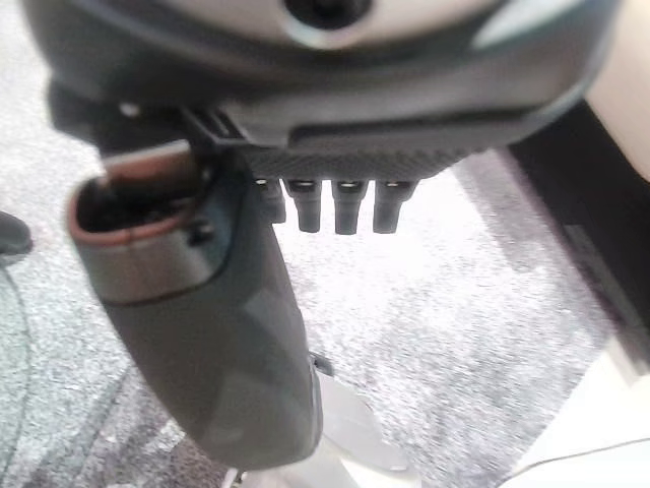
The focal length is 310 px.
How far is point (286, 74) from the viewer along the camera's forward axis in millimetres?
44

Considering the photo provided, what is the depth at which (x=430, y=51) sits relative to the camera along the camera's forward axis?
0.139 feet

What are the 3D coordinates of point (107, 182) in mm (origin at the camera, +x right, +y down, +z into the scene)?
(-37, -12, 52)

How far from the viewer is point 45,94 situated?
0.562 meters

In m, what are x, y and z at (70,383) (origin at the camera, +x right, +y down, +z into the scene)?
(-0.371, 0.187, 0.440)

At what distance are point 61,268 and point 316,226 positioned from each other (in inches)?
20.48

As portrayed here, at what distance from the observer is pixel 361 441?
0.204 meters

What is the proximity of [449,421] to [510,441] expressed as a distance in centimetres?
11.8

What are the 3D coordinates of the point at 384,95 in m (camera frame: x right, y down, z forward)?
(0.009, -0.024, 0.047)

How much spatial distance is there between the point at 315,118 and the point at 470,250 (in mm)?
620

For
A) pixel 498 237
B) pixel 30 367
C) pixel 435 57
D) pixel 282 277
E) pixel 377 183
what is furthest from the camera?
pixel 498 237

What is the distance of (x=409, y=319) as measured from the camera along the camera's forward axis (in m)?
0.545

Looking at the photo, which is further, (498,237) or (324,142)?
(498,237)

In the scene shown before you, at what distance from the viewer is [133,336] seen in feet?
0.178

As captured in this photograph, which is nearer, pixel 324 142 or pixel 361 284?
pixel 324 142

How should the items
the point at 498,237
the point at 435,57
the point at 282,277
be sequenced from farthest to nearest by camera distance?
the point at 498,237 → the point at 282,277 → the point at 435,57

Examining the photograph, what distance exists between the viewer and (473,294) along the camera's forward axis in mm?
580

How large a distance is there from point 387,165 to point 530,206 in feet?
2.370

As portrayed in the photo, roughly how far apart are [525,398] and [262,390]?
0.652 meters

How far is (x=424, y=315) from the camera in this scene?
21.72 inches

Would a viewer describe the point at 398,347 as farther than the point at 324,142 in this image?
Yes

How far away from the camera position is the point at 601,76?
425 millimetres

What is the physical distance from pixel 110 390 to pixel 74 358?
7.2 cm
